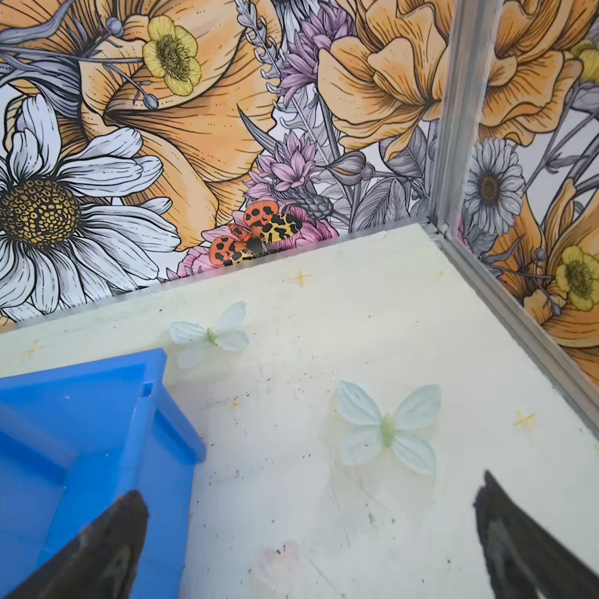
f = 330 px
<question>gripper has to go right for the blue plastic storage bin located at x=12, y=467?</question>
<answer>no</answer>
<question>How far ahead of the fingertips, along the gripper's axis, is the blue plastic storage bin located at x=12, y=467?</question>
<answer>13.1 centimeters</answer>
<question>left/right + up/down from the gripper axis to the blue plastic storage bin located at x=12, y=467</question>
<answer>left 24.1 centimeters and down 13.8 centimeters</answer>
